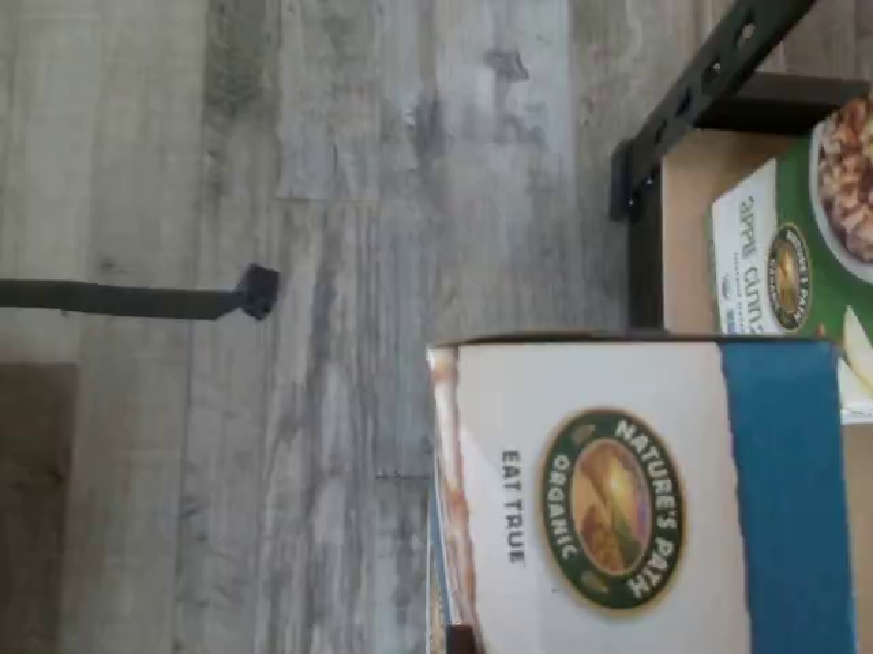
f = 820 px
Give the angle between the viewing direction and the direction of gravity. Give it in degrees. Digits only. 12
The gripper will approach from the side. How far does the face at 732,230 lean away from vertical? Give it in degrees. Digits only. 1
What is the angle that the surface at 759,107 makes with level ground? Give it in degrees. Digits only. 84
